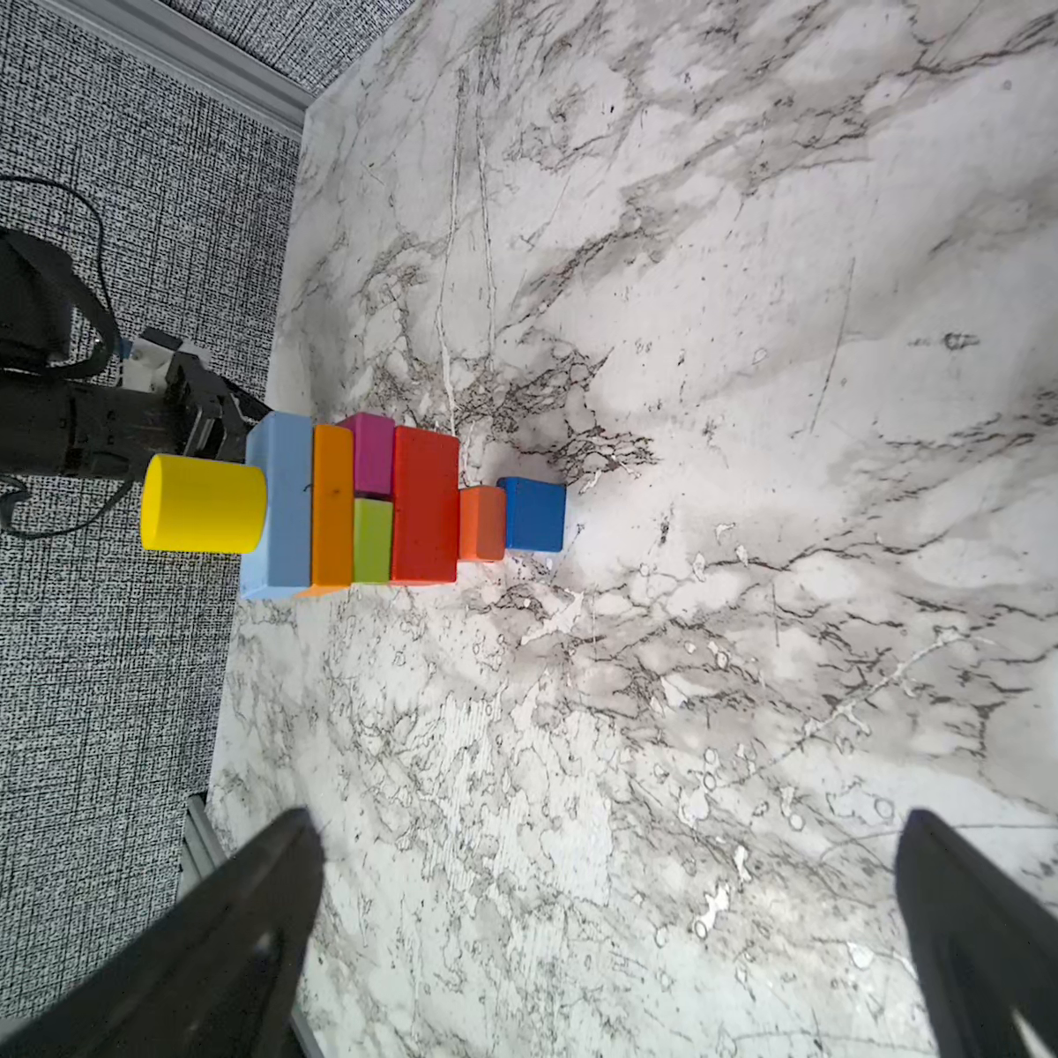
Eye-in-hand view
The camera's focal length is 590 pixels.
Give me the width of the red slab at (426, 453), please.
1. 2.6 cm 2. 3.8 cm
1
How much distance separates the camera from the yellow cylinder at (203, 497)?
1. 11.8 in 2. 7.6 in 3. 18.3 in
2
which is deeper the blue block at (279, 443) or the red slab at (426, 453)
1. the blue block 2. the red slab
2
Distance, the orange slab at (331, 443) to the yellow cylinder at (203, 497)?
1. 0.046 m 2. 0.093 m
1
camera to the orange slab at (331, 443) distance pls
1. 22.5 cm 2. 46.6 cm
1
